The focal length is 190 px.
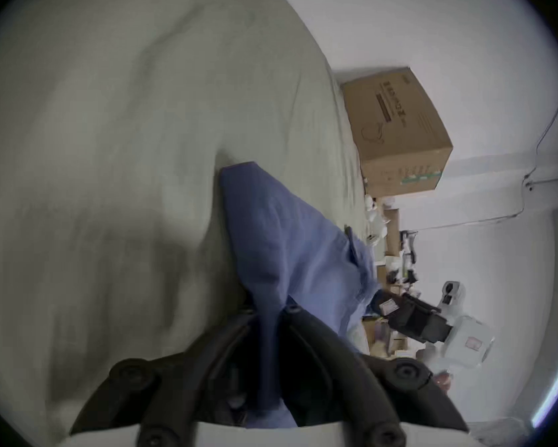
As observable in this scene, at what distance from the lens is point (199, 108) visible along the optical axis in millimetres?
83

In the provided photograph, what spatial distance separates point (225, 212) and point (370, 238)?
771 millimetres

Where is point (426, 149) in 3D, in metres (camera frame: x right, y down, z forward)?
(0.682, -0.333, 0.657)

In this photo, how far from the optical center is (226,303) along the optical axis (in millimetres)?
92

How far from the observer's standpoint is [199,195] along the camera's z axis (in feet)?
0.28

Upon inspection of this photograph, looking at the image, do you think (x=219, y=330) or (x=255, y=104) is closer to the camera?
(x=219, y=330)

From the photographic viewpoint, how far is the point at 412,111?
27.69 inches

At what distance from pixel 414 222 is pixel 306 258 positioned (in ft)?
9.91

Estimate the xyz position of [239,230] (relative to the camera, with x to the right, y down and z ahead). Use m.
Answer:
(-0.022, 0.004, 0.102)

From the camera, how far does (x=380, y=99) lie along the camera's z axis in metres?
0.81

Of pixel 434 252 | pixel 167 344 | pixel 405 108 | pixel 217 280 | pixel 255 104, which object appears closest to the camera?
pixel 167 344

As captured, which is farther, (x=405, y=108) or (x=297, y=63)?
(x=405, y=108)

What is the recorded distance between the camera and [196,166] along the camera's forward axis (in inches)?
3.28

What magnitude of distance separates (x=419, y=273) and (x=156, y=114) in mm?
3390

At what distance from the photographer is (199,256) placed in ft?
0.27

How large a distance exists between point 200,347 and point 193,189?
69 millimetres

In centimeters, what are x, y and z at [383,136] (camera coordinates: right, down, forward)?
(51.7, -41.8, 77.9)

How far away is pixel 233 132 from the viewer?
107 millimetres

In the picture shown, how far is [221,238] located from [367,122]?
40.82 inches

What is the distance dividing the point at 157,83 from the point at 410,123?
41.32 inches

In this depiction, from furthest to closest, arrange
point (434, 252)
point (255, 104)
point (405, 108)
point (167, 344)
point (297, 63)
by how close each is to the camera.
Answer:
point (434, 252)
point (405, 108)
point (297, 63)
point (255, 104)
point (167, 344)

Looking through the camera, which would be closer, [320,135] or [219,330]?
[219,330]

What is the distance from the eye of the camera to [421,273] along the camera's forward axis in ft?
7.87
